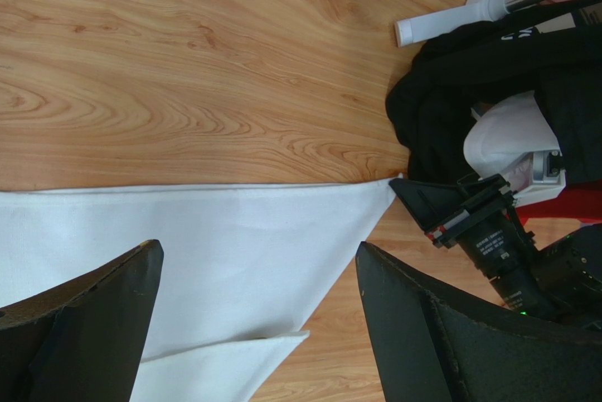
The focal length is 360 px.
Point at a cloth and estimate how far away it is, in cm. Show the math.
Location: (258, 240)
Opposite edges: (166, 185), (169, 355)
Apparent span = √((169 − 166)² + (355 − 185)²) = 170 px
Real span ≈ 17.1 cm
Depth = focal length × real span / apparent span = 360 × 17.1 / 170 = 36.2 cm
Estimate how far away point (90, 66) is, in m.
0.307
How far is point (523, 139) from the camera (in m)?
0.377
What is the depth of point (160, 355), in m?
0.359
